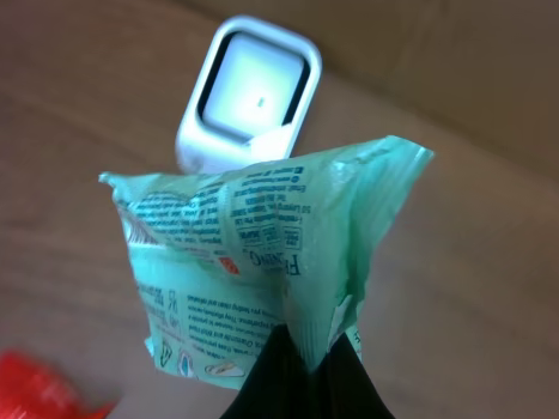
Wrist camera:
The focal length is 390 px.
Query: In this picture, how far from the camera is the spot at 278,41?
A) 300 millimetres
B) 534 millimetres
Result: A) 300 millimetres
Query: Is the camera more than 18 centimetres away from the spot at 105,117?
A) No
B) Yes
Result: B) Yes
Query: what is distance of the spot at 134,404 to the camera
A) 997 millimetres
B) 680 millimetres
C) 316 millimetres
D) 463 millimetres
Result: C) 316 millimetres
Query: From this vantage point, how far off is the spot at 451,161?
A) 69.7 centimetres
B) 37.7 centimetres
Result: B) 37.7 centimetres
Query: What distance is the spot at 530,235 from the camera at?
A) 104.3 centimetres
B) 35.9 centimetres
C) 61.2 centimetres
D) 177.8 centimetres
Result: B) 35.9 centimetres
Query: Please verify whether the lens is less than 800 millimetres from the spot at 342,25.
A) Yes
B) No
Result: A) Yes
